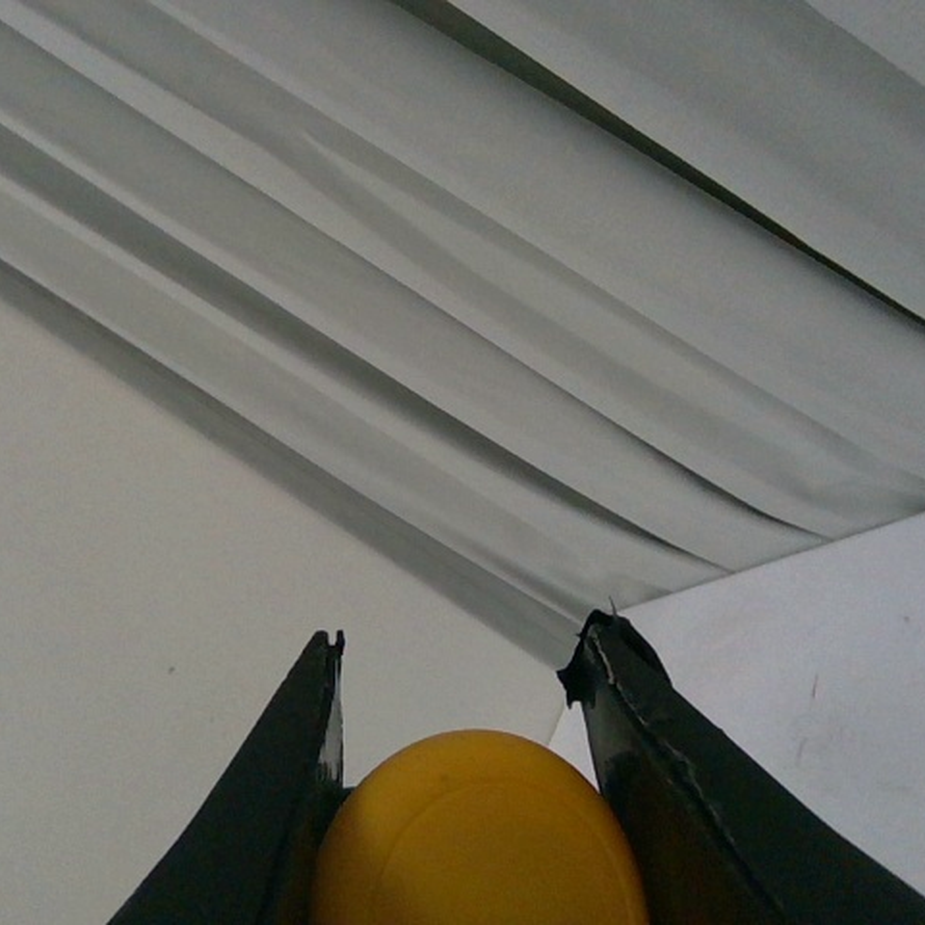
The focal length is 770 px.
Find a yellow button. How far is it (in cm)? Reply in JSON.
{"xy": [476, 829], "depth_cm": 7.6}
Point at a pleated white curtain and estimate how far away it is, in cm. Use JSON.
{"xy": [557, 290], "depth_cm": 51.9}
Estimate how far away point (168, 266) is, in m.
0.706
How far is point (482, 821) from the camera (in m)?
0.077
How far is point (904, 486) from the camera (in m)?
0.547
